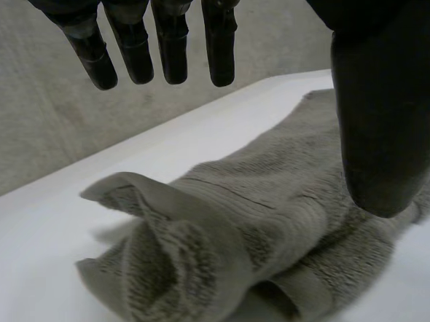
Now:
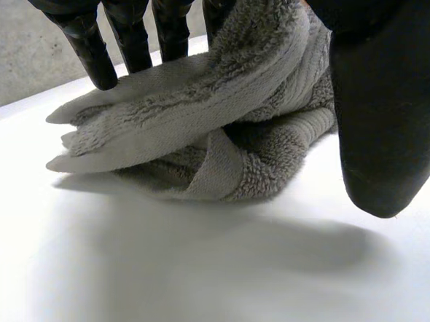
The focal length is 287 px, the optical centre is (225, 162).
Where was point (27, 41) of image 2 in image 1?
[126, 94]
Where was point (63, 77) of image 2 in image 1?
[150, 123]
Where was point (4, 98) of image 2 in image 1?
[105, 143]
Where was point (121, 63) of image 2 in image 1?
[198, 107]
